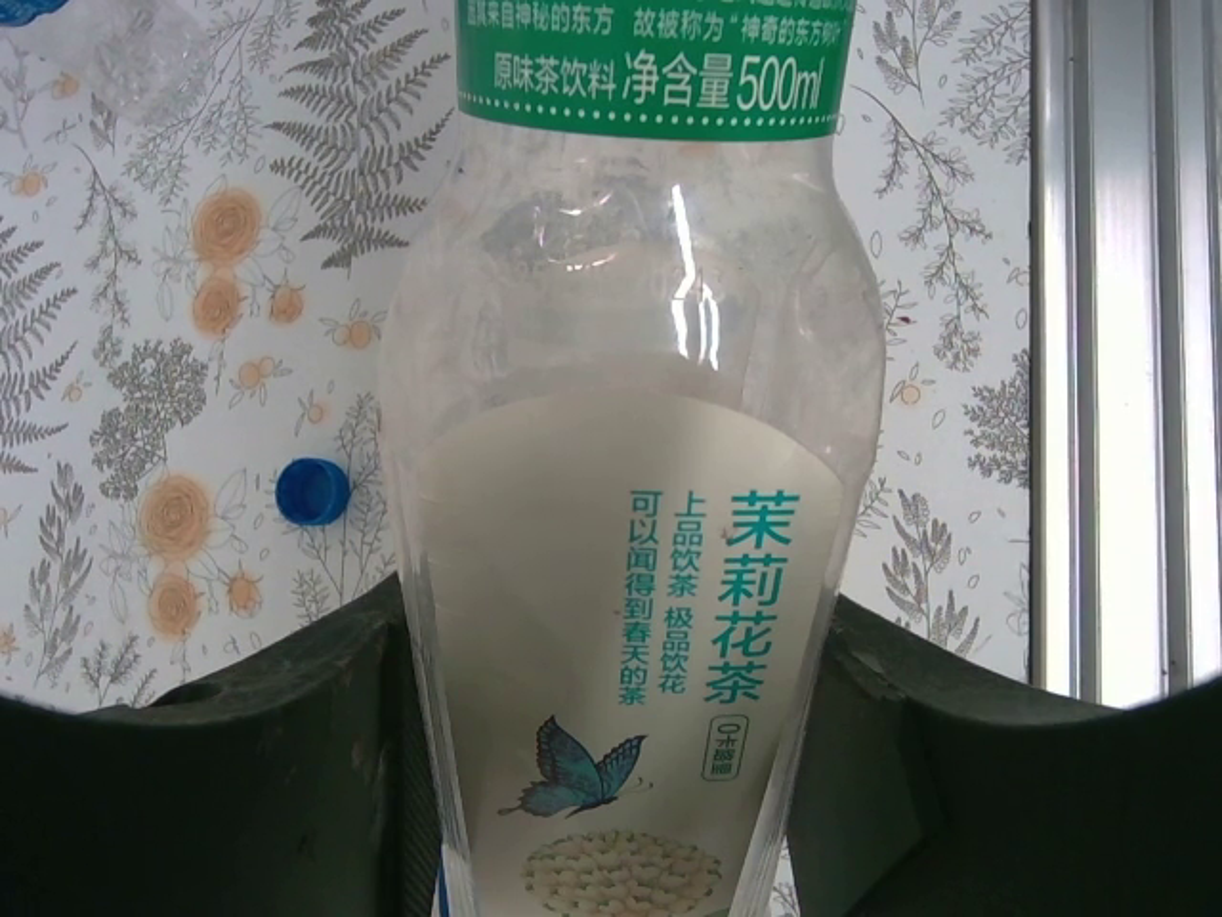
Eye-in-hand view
Question: Suppose a sound pulse were emitted from the camera. Which would it hit sooner, the bottle at pixel (631, 373) or the blue cap at pixel (312, 488)?
Answer: the bottle

Question: Would a camera move just long enough to touch the blue cap at pixel (312, 488) be too short to touch the bottle at pixel (631, 373)?
Answer: no

Question: Sweeping a vertical line from the image's left edge toward its right, would it reach the bottle at pixel (631, 373) before the blue cap at pixel (312, 488)?
Answer: no

Question: Starting at the middle of the photo, does the path to the blue cap at pixel (312, 488) head away from or towards the right border?
Answer: away from

